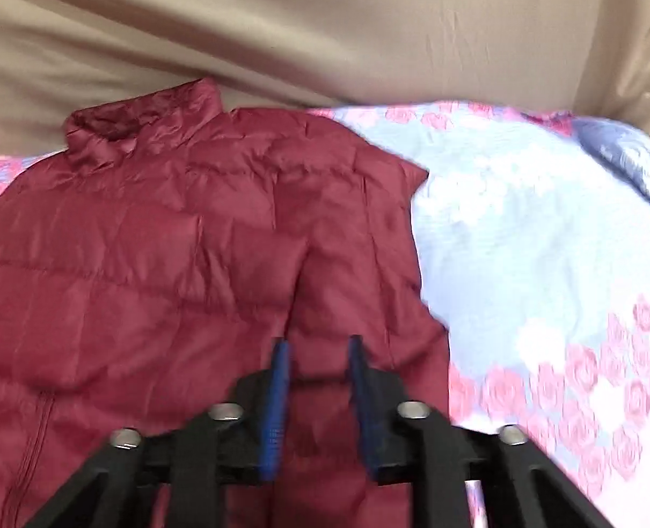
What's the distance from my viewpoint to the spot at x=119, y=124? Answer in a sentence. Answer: The spot at x=119, y=124 is at a depth of 293 mm.
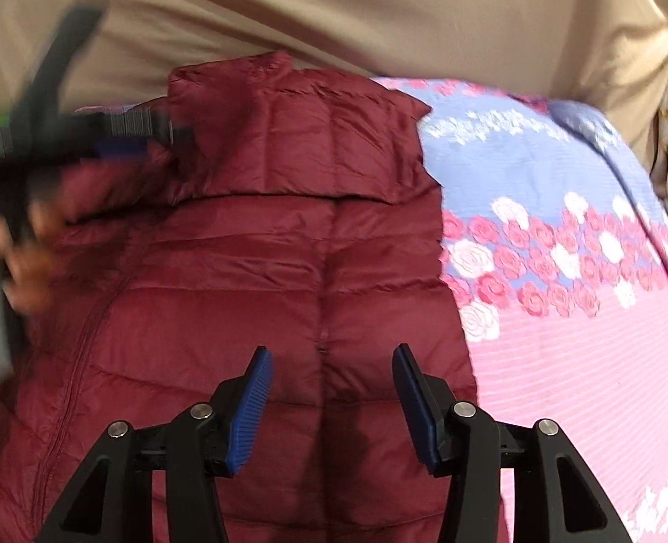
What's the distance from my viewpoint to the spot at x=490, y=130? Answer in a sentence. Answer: The spot at x=490, y=130 is at a depth of 314 mm.
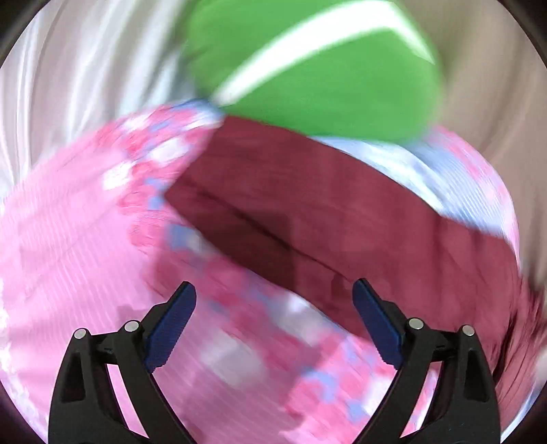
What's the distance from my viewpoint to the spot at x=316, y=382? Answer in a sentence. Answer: The spot at x=316, y=382 is at a depth of 101 mm.
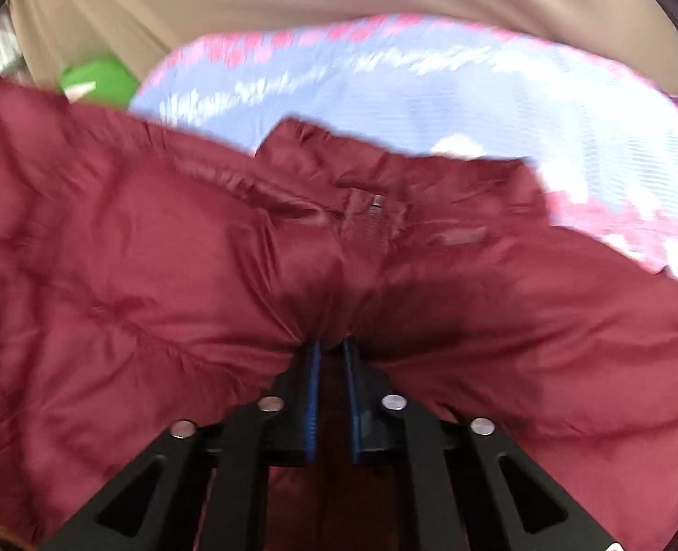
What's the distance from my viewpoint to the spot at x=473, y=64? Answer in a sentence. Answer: The spot at x=473, y=64 is at a depth of 214 mm.
